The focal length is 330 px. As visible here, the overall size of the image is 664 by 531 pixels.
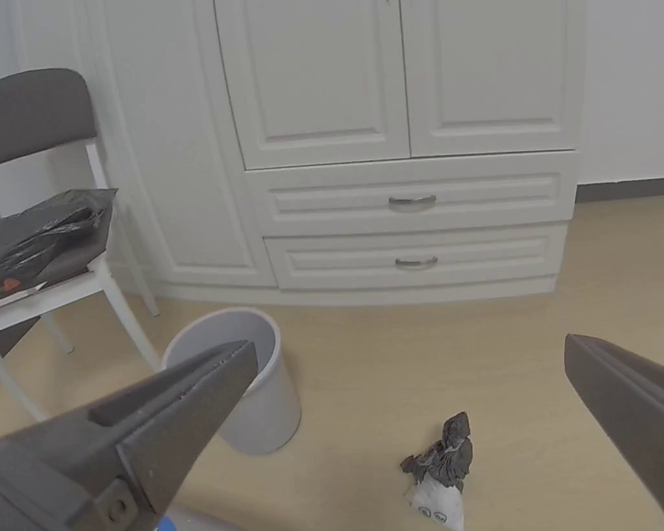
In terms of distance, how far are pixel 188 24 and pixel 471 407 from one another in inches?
40.86

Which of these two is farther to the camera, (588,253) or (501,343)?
(588,253)

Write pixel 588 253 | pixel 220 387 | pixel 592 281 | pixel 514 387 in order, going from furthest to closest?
pixel 588 253 → pixel 592 281 → pixel 514 387 → pixel 220 387

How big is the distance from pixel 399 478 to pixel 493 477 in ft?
0.56

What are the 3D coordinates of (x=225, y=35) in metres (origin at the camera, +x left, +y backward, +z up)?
(0.255, -0.609, 0.473)

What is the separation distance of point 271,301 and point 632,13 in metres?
1.66

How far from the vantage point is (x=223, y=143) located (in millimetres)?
764

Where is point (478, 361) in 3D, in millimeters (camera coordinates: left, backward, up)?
(-339, -760, -243)

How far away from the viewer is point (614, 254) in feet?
2.93

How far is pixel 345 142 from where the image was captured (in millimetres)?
703

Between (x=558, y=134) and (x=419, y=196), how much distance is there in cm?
35.1

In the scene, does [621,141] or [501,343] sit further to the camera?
[621,141]

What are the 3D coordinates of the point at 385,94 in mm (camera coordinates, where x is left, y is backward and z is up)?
(-103, -620, 348)

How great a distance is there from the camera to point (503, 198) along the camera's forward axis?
27.18 inches

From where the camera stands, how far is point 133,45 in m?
0.66

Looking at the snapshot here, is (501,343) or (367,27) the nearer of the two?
(367,27)

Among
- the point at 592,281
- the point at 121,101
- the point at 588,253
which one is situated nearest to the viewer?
the point at 121,101

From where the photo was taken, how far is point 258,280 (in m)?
1.01

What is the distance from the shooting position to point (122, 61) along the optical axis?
0.69 m

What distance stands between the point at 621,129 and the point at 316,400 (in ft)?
4.78

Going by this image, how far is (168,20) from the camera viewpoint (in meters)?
0.61

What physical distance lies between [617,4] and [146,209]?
1.76m

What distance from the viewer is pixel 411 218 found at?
0.77 meters
